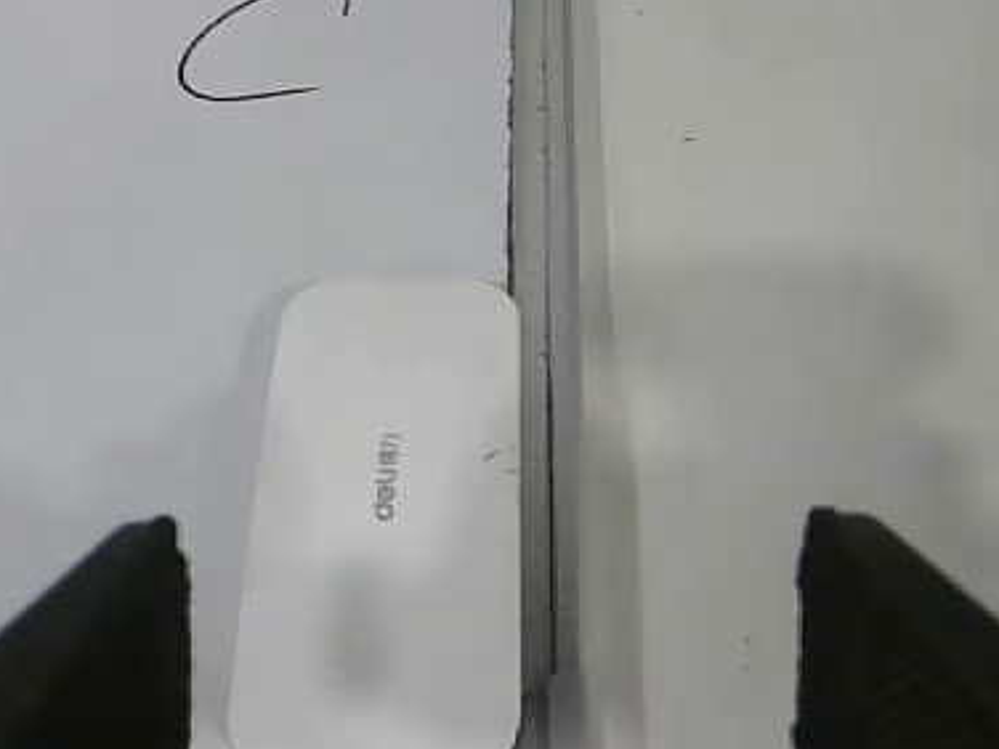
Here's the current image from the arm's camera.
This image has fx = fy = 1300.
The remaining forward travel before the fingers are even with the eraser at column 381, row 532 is 14.6cm.
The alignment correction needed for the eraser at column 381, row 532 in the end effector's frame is 2.1cm to the left and 8.8cm down.
